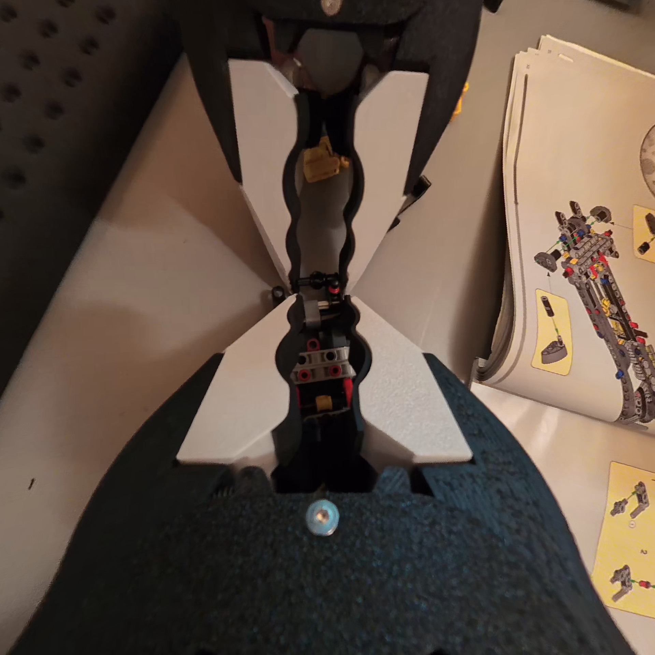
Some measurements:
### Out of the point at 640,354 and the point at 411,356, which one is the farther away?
The point at 640,354.

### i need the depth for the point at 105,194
About 166 mm.

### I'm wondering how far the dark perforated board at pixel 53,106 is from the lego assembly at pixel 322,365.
About 202 mm.

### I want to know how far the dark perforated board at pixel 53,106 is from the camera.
About 149 mm.

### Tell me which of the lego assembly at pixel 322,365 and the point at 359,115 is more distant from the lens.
The lego assembly at pixel 322,365.

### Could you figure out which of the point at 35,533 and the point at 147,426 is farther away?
The point at 35,533.

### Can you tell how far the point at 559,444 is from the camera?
About 172 mm.

